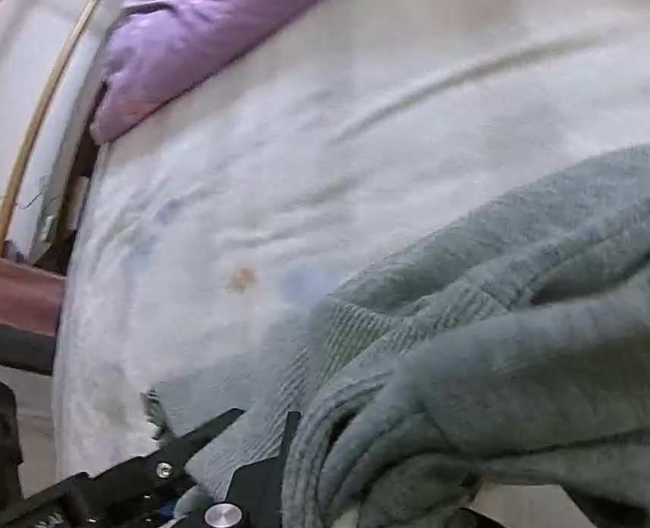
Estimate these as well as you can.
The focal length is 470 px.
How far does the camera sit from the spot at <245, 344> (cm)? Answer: 52
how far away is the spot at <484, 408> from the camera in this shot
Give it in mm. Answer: 73
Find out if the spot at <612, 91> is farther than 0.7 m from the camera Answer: Nope.
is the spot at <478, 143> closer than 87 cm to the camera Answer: Yep.
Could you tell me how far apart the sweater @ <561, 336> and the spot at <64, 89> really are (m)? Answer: 2.43
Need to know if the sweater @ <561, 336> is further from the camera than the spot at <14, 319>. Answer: Nope.
